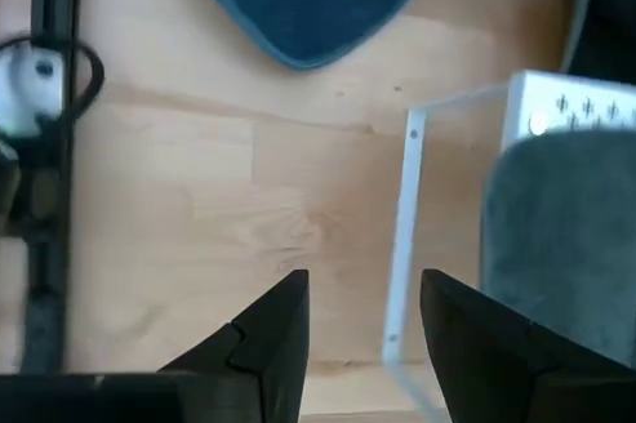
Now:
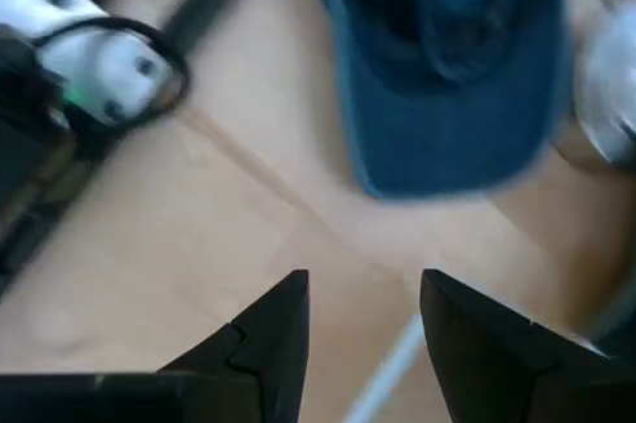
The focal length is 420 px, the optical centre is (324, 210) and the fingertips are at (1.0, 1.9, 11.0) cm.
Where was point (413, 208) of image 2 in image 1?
[345, 61]
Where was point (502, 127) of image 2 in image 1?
out of view
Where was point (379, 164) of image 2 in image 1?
[286, 39]
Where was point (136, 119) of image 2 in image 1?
[67, 116]
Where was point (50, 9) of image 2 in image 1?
out of view
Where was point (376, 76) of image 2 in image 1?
out of view
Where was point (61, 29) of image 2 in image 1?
out of view
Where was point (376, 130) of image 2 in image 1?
[265, 7]
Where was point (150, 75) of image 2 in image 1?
[54, 72]
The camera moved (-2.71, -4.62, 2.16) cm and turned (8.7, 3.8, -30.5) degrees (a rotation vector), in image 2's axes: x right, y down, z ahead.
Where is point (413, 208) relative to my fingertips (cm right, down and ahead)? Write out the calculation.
Same point in image 1: (345, 61)
Lens distortion: small
Without the rotation = (345, 61) rotated by (-8.7, -3.8, 30.5) degrees = (371, 150)
Parallax in y = 150 − 208 = -58 px
Pixels from centre = 150 − 210 = -60 px
Depth = (focal length × move down − pixels from centre × move ahead) ÷ parallax = (420 × (-4.62) − (-60) × 2.16) ÷ (-58) = (-1940.4 − (-129.6)) ÷ (-58) = -1810.8 ÷ (-58) = 31.2 cm
Right of the camera = (x − centre x) × depth ÷ focal length = (413 − 324) × 31.2 ÷ 420 = 6.6 cm
Down from the camera = (y − centre y) × depth ÷ focal length = (208 − 210) × 31.2 ÷ 420 = -0.1 cm
From the fingertips = (right, down, depth) − fingertips = (6.6, -0.1, 31.2) − (1.0, 1.9, 11.0) = (5.6, -2.0, 20.2) cm
Is that point where the fingertips would close? no
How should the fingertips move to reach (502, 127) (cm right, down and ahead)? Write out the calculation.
Same point in image 1: out of view, so can't triangulate
Depth ≈ 28.9 cm
Right of the camera ≈ 12.4 cm
Down from the camera ≈ -5.8 cm
From the fingertips = (right, down, depth) − fingertips = (12.4, -5.8, 28.9) − (1.0, 1.9, 11.0) = (11.4, -7.7, 17.9) cm
Is that point where the fingertips would close? no
